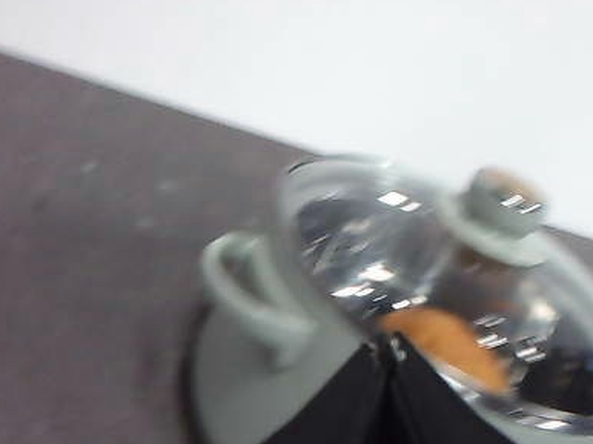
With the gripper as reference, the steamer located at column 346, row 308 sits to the left.
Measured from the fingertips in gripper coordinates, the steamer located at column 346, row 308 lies 1.8cm left, 7.6cm down and 16.1cm forward.
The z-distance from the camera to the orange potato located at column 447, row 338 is 39.0cm.
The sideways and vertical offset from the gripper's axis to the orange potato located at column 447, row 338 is 3.5cm right and 13.0cm down.
